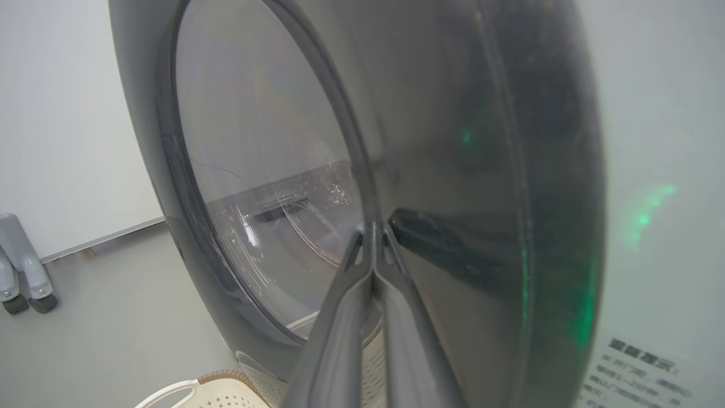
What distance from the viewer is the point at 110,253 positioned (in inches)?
44.20

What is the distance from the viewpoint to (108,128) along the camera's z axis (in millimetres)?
920

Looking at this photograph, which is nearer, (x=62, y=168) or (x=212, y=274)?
(x=212, y=274)

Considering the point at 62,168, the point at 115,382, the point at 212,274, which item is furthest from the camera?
the point at 62,168

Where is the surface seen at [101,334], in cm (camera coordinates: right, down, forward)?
(-67.3, 28.1, 70.9)

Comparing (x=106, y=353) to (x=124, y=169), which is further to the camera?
(x=124, y=169)

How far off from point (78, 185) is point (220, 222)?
3.238ft

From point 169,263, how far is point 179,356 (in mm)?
479

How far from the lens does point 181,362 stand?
24.71 inches

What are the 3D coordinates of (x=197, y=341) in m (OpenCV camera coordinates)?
(-0.397, 0.282, 0.680)

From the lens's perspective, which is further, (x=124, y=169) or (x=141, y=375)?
(x=124, y=169)

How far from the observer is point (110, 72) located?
2.892ft

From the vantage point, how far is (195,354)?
2.120 ft

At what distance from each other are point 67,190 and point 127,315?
0.495m

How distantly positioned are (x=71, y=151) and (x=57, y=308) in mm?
493

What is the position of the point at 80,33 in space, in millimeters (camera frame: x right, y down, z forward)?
(-848, -583, 800)

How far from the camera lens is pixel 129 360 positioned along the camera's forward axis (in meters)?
0.633

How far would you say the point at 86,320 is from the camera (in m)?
0.759

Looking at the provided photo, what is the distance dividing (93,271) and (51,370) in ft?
1.627

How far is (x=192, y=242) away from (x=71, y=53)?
0.990m

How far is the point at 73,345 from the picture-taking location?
0.675 meters

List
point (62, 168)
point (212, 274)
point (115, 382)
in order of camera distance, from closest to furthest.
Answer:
1. point (212, 274)
2. point (115, 382)
3. point (62, 168)

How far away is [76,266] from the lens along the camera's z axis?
1.044 metres
